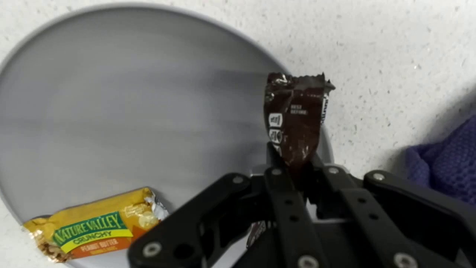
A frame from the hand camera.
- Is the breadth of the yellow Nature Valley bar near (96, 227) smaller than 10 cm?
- yep
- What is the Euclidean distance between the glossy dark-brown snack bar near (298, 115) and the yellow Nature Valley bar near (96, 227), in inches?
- ~7.2 in
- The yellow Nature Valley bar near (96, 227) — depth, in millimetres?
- ~212 mm
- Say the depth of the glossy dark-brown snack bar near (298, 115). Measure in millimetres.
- ~130 mm
